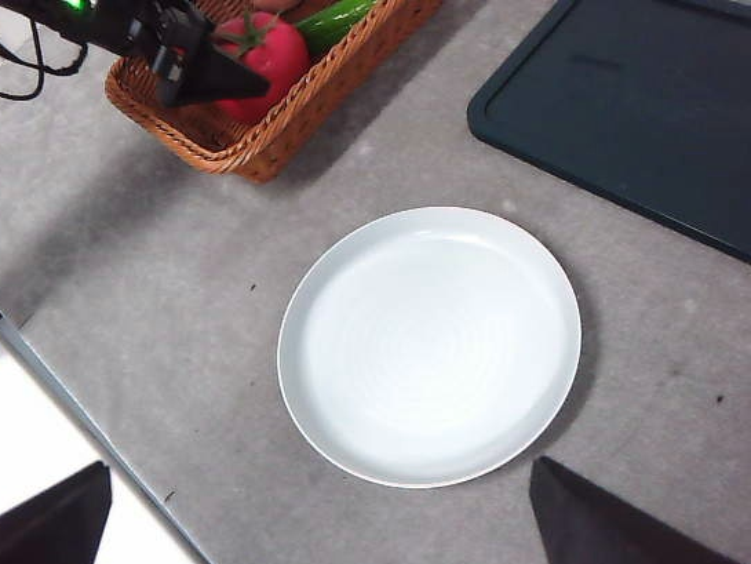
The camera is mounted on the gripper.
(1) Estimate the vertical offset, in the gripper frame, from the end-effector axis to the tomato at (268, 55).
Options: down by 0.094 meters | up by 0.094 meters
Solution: up by 0.094 meters
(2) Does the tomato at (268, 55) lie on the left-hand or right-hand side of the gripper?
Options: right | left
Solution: left
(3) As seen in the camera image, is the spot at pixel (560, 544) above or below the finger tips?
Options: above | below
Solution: below
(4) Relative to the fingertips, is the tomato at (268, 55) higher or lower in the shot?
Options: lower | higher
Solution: higher
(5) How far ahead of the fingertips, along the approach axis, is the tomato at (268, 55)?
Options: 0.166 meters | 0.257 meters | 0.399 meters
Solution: 0.399 meters
